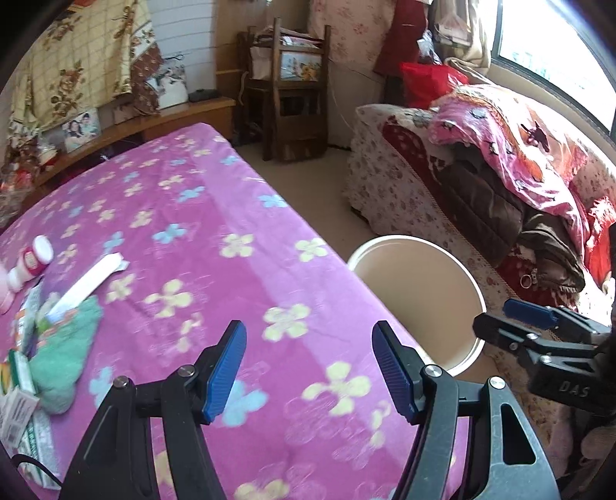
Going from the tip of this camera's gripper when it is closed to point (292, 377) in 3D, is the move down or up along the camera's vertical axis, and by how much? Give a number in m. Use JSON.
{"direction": "down", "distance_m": 0.053}

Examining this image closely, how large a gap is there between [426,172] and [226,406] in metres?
0.709

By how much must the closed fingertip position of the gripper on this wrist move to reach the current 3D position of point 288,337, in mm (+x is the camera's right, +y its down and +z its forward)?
(-15, 26, 60)

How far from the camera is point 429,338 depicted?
0.479 metres

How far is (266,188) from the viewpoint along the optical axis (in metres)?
0.340

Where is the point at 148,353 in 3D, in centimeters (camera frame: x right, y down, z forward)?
(-14.0, 7.8, 16.2)

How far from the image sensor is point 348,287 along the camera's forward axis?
0.757ft

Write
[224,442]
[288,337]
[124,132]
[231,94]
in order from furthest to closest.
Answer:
[231,94]
[124,132]
[288,337]
[224,442]

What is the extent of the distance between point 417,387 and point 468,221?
589 millimetres

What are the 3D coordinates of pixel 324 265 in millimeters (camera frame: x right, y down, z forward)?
(18, 1, 247)

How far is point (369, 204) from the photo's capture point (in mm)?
920

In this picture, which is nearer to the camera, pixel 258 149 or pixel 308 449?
pixel 308 449

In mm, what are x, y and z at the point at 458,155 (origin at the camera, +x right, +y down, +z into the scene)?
(383, -276, 463)

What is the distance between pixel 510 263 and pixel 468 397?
1.929 ft

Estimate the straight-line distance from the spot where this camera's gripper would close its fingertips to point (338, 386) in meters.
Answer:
0.074

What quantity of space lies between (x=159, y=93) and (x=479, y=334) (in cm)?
174.0

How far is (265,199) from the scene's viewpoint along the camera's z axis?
0.318 m

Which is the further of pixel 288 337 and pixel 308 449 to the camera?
pixel 288 337

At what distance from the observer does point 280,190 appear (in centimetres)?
114.9

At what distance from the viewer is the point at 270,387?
0.528ft

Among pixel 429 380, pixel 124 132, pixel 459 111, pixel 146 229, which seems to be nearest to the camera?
pixel 429 380

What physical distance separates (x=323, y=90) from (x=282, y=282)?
1.447 meters

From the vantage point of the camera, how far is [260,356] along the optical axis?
6.99 inches

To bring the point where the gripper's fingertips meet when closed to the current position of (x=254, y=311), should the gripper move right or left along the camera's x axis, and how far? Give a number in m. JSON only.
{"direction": "left", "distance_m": 0.047}

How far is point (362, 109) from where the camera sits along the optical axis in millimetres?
720

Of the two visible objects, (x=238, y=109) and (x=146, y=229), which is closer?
(x=146, y=229)

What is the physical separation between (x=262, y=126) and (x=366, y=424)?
5.076 ft
